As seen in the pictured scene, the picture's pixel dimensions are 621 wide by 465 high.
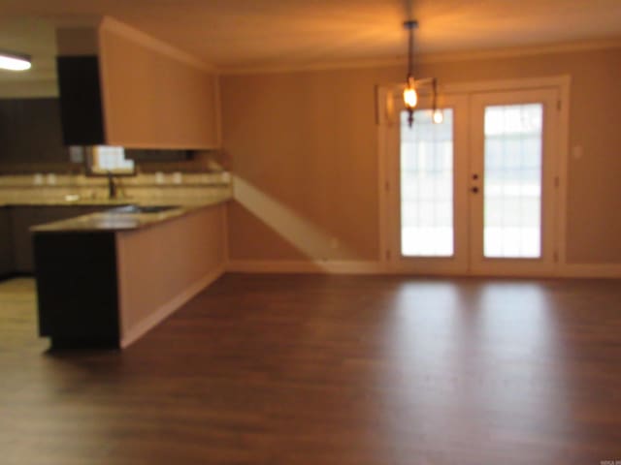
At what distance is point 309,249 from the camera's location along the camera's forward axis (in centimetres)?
675

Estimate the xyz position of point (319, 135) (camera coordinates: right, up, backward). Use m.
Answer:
(0.11, 1.15, -6.54)

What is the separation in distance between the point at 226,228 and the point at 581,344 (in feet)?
14.0

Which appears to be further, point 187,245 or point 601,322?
point 187,245

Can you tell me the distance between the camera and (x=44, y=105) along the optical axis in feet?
22.2

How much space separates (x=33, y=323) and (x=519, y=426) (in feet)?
13.4

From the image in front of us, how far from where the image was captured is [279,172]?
671 cm

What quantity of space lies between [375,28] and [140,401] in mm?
3459

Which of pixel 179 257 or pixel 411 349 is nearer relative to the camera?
pixel 411 349

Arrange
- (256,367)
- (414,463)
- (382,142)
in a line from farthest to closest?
(382,142), (256,367), (414,463)

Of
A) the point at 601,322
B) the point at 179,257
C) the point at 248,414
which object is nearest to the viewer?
the point at 248,414

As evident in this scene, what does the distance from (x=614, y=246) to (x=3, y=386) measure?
584cm

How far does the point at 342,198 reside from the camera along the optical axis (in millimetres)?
6586

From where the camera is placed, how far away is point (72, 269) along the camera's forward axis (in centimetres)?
413

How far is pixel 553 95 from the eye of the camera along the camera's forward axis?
593 centimetres

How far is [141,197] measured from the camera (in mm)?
6828

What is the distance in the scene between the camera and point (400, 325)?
4.62 meters

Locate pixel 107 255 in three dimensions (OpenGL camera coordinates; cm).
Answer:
(-150, -17, -411)

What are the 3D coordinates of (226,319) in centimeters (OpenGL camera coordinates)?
(-74, -77, -491)

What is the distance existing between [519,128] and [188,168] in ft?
12.6

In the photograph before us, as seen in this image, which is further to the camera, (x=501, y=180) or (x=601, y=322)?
(x=501, y=180)

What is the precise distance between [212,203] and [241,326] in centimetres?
192

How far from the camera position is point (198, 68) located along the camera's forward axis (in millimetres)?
6180
